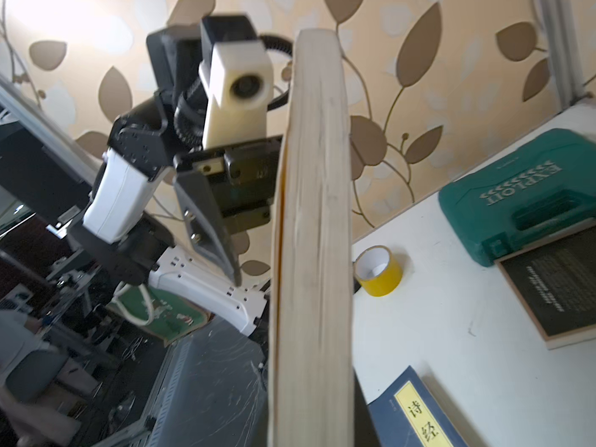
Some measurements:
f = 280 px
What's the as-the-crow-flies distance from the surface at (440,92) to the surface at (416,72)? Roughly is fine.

0.07 m

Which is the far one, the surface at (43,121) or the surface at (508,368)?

The surface at (43,121)

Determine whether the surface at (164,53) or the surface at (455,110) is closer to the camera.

The surface at (164,53)

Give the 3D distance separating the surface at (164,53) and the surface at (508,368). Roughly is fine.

0.52 m

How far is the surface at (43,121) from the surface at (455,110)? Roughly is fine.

0.96 m

